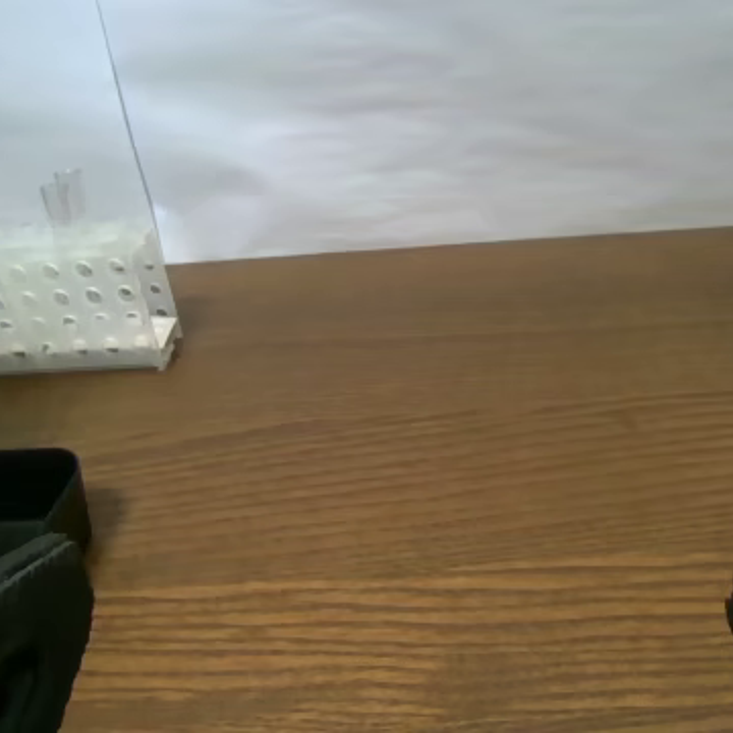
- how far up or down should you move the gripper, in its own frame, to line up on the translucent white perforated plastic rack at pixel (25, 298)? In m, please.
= 0.093 down
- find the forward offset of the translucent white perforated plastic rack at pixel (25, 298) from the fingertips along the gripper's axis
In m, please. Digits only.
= 0.337
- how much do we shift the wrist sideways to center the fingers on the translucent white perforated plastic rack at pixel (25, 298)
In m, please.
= 0.263 to the left
